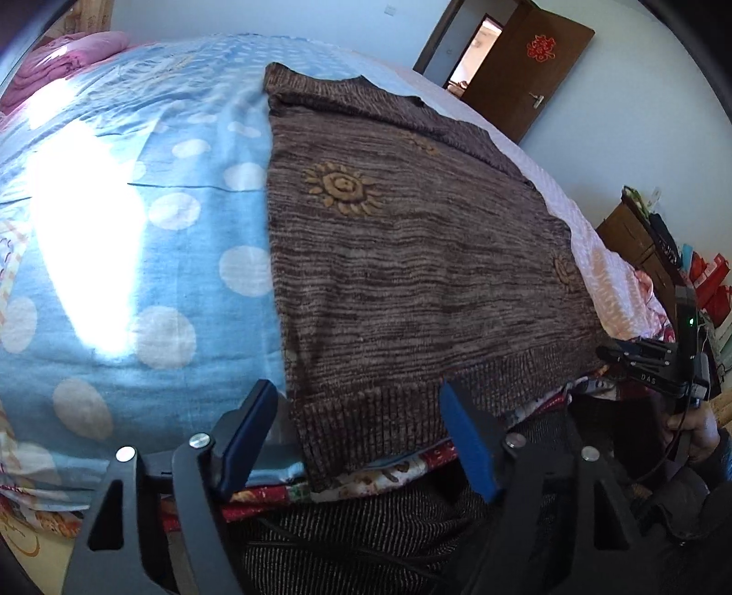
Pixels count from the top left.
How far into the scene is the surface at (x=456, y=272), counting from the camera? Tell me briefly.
About 0.187 meters.
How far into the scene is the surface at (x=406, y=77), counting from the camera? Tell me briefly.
About 0.715 meters.
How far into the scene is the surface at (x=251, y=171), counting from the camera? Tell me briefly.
About 0.161 meters.
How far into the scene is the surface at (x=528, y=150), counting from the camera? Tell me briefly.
About 1.842 meters.
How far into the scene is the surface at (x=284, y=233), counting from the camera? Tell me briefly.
About 0.147 meters.
